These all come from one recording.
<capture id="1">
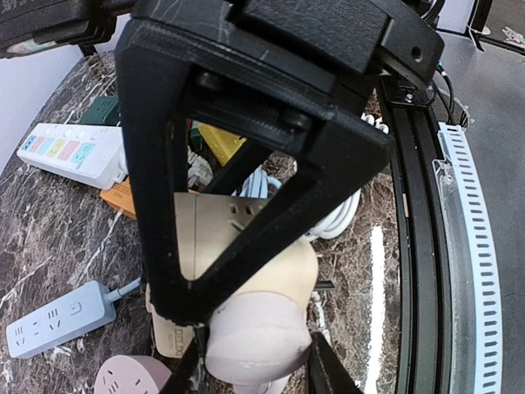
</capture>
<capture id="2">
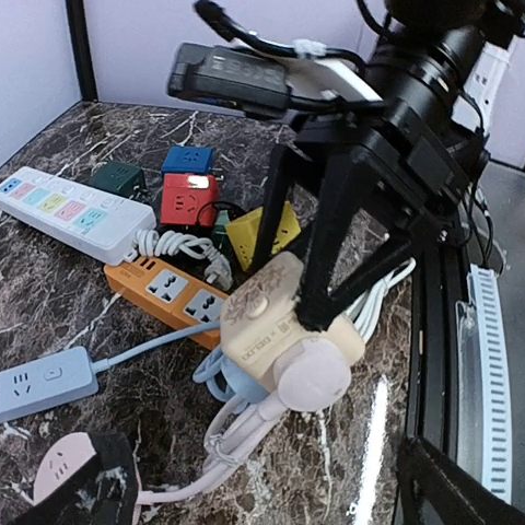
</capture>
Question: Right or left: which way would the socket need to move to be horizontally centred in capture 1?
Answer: right

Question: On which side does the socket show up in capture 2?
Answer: left

